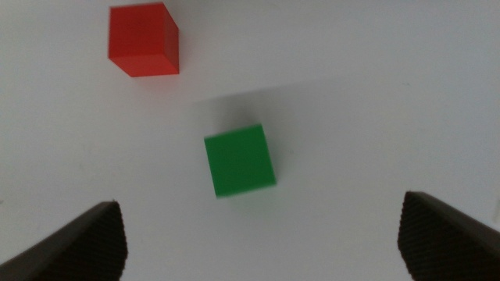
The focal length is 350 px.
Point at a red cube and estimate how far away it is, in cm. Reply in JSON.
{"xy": [144, 39], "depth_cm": 31.2}
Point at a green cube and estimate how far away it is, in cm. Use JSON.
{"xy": [240, 159], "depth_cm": 27.9}
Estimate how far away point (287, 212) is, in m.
0.318
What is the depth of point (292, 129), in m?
0.330
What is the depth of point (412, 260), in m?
0.111
